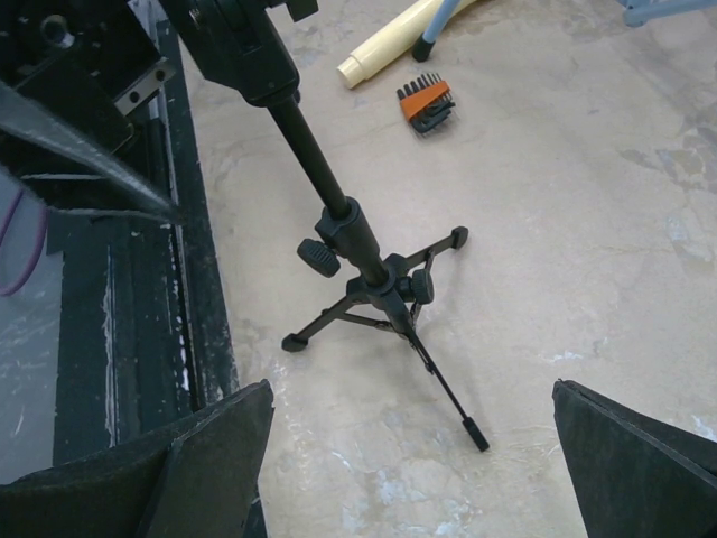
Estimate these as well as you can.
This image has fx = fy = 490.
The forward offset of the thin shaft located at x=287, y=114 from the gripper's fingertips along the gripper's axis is 9.4 cm.
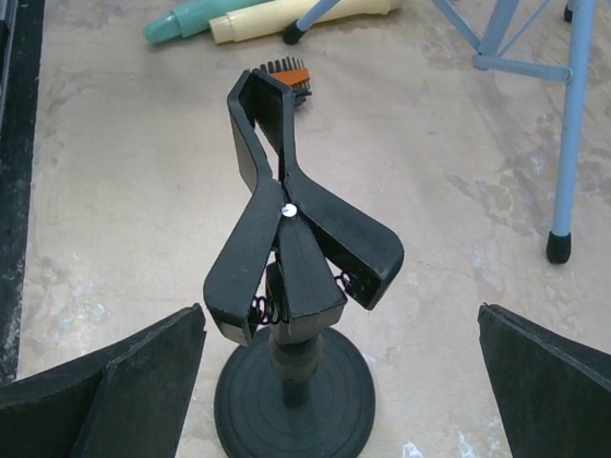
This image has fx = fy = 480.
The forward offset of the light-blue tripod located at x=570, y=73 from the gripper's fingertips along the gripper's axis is 23.7 cm.
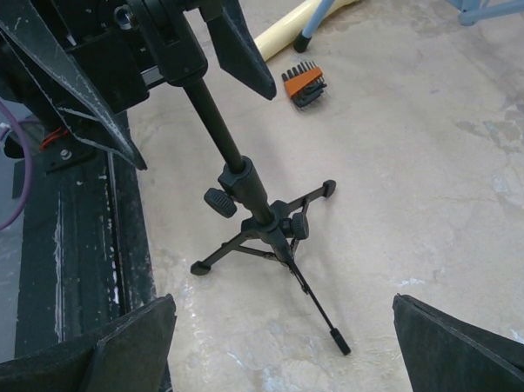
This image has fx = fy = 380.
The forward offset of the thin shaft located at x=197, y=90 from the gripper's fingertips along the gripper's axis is 8.9 cm.
